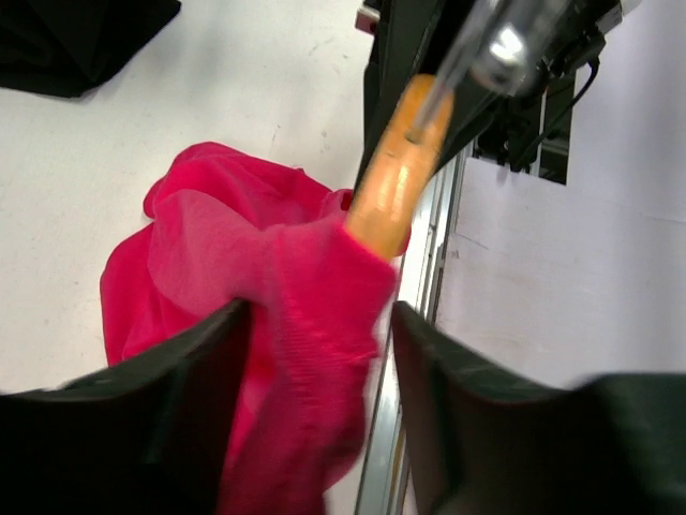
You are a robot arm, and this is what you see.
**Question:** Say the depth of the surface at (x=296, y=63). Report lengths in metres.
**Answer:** 0.460 metres

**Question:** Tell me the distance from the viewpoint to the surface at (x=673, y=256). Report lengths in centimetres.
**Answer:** 47.2 centimetres

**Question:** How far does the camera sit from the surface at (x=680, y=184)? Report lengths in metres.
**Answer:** 0.494 metres

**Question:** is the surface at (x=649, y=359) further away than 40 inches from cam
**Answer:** nope

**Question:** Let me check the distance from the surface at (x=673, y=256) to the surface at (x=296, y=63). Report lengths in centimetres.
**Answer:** 47.6 centimetres

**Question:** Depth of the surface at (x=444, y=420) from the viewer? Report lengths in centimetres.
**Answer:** 7.7 centimetres

